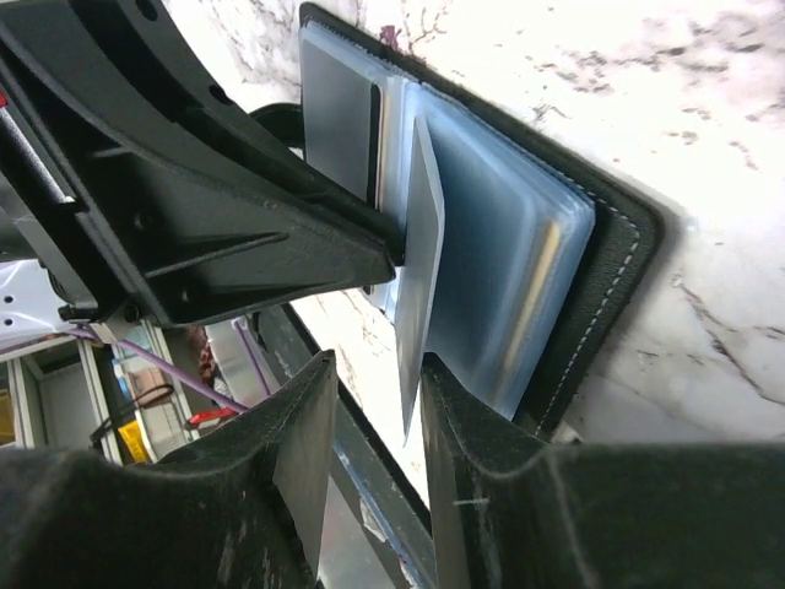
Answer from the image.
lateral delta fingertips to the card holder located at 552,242 4 centimetres right.
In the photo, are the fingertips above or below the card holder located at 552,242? Below.
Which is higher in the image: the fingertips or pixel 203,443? The fingertips.
